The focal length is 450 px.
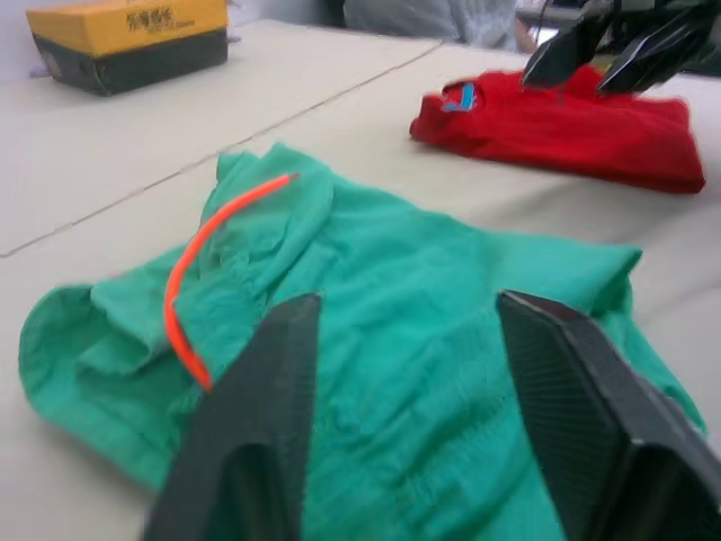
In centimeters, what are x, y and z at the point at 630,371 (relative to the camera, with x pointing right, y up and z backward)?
(4.0, -1.5, -6.4)

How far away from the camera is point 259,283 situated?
0.19 metres

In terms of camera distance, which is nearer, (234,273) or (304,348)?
(304,348)

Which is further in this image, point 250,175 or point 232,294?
point 250,175

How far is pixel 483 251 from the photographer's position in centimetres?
23.2

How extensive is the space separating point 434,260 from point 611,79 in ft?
0.45

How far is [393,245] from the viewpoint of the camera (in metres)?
0.23

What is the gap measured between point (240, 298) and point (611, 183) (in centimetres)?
30.3

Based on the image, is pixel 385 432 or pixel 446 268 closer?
pixel 385 432

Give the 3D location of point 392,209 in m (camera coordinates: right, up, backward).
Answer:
(0.020, 0.035, -0.252)

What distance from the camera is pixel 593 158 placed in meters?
0.34

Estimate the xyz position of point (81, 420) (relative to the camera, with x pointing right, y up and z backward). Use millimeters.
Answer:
(-104, -57, -169)

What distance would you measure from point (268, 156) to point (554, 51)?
0.611ft

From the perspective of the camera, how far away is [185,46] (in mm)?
546

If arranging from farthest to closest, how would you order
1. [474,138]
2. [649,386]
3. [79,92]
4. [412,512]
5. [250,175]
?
[79,92]
[474,138]
[250,175]
[412,512]
[649,386]

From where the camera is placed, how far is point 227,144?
409 mm

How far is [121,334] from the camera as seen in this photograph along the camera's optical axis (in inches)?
7.42

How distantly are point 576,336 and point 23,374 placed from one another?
207 mm

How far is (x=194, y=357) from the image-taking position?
16.2 cm

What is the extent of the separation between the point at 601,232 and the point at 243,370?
286 millimetres

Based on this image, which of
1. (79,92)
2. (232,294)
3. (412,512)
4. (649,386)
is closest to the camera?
(649,386)

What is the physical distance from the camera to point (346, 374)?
0.16 meters
